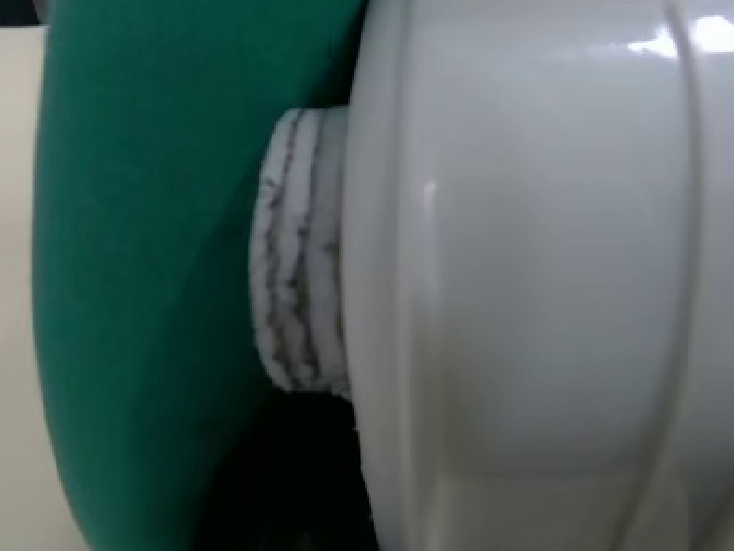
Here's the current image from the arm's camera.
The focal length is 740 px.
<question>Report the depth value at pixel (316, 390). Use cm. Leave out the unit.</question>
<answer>6.3</answer>
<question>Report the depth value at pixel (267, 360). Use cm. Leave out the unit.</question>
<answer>6.4</answer>
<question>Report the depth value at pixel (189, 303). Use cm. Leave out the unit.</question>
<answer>6.5</answer>
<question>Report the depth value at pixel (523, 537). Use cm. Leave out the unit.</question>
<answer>5.8</answer>
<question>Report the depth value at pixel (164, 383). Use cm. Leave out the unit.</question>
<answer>6.8</answer>
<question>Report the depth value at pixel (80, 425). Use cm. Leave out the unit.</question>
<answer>7.2</answer>
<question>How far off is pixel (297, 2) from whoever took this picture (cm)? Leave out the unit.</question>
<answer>5.7</answer>
